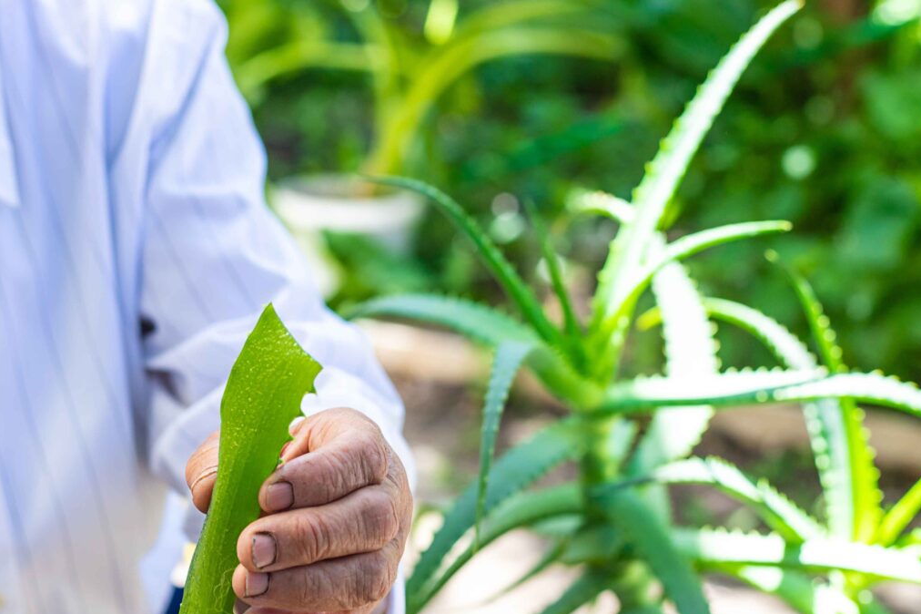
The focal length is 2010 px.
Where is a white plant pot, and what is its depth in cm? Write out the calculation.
Pixel: (344, 216)
Opposite edges: (275, 210), (420, 219)
Size in the image = √((420 - 275)² + (219 - 210)²) = 145 px
Real size ≈ 15.8 cm
Distance = focal length × real size / size in the image = 2010 × 15.8 / 145 = 219.0 cm
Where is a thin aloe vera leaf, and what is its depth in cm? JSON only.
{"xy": [232, 512], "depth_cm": 73.6}
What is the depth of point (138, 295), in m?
0.956
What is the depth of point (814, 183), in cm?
184.9
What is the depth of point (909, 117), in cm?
171.6
